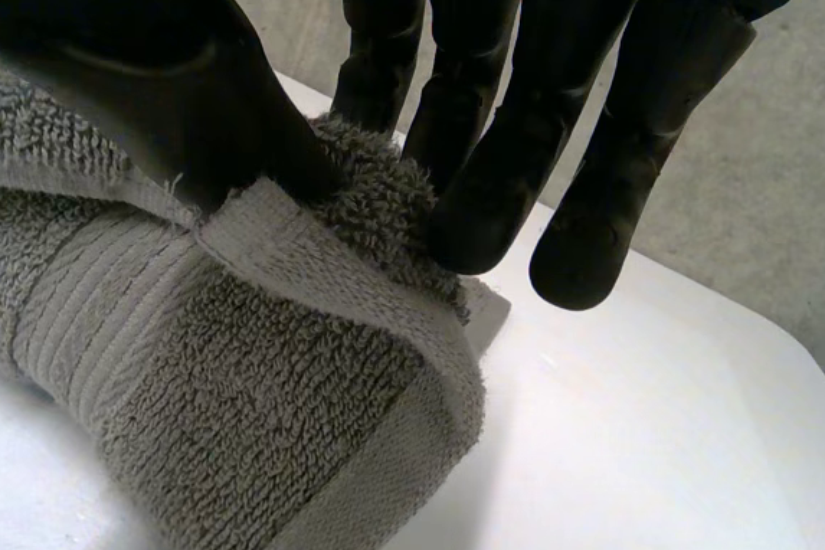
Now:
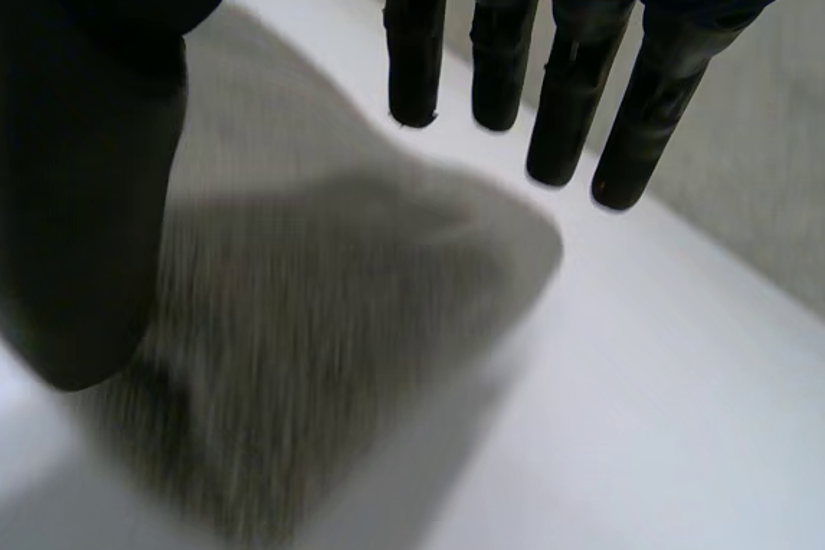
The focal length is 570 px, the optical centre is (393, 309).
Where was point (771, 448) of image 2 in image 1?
[651, 493]
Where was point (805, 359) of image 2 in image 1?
[672, 375]
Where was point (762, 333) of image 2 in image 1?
[624, 359]
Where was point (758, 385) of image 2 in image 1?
[627, 420]
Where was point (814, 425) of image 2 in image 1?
[692, 450]
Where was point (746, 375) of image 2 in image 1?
[613, 412]
